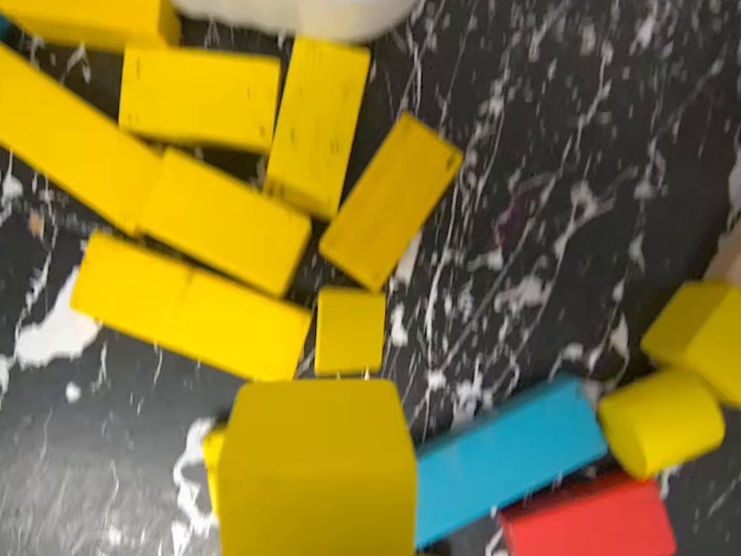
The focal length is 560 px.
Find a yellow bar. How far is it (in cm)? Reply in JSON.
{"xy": [2, 92], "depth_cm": 21.5}
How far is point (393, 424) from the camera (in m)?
0.078
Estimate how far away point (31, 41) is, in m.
0.230
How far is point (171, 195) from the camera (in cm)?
20.3
